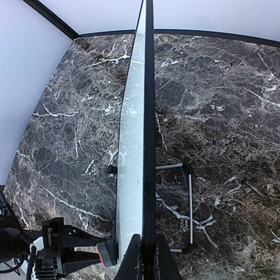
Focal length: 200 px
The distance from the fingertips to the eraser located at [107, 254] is 0.20 m.
